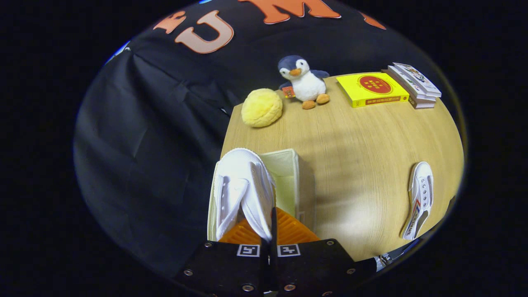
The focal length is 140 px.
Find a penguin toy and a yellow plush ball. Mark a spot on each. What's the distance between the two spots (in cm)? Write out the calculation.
Penguin toy: at (304, 81), depth ≈ 38.1 cm
Yellow plush ball: at (262, 108), depth ≈ 43.3 cm
Offset across the image ≈ 17.3 cm
Depth offset = 43.3 − 38.1 = 5.2 cm
Distance = √(offset across the image² + depth offset²) = √(17.3² + 5.2²) = 18.1 cm
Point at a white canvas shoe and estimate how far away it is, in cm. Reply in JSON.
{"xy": [241, 187], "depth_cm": 12.2}
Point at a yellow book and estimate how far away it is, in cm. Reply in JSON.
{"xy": [371, 88], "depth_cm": 31.8}
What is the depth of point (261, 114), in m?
0.446
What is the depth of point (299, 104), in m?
0.496
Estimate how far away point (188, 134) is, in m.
0.819
